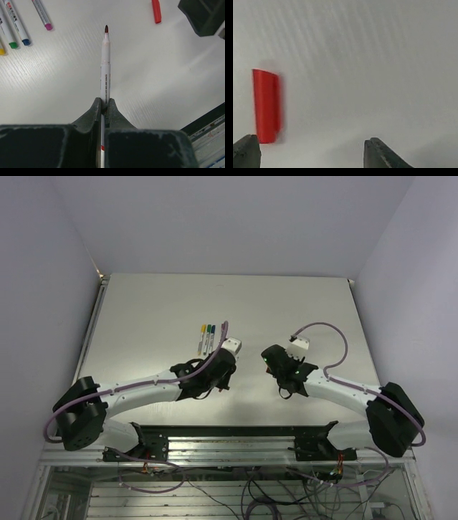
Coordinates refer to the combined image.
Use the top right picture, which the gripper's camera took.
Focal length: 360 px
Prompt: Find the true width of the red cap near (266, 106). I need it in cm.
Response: The breadth of the red cap near (266, 106) is about 1.5 centimeters.

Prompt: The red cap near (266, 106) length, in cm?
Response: A ruler laid along the red cap near (266, 106) would read about 4.0 centimeters.

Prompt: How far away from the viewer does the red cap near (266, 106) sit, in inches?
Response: From where the picture was taken, the red cap near (266, 106) is about 7.8 inches away.

